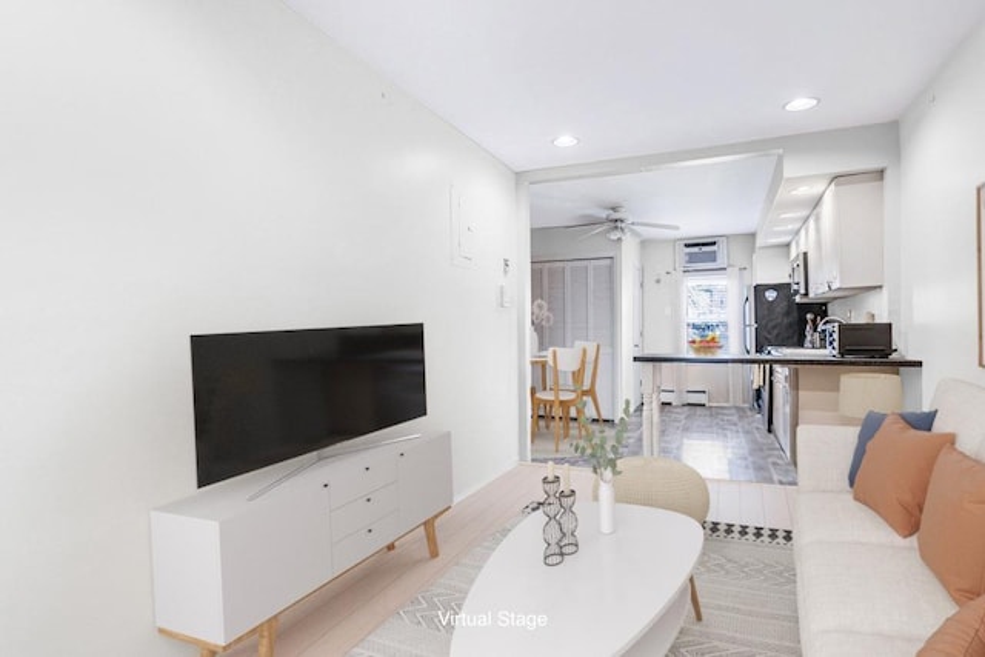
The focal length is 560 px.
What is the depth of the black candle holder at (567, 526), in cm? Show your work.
Edges: (566, 489), (569, 555)
Physical span ~ 23.0 cm
Apparent span = sqrt((569 - 566)**2 + (555 - 489)**2) = 66 px
Distance = focal length * physical span / apparent span = 560 * 23.0 / 66 = 195.2 cm
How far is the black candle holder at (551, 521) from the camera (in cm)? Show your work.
Edges: (548, 474), (553, 566)
Physical span ~ 31.2 cm
Apparent span = sqrt((553 - 548)**2 + (566 - 474)**2) = 92 px
Distance = focal length * physical span / apparent span = 560 * 31.2 / 92 = 189.9 cm
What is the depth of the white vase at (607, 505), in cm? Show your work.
Edges: (605, 470), (607, 534)
Physical span ~ 23.9 cm
Apparent span = sqrt((607 - 605)**2 + (534 - 470)**2) = 64 px
Distance = focal length * physical span / apparent span = 560 * 23.9 / 64 = 209.1 cm
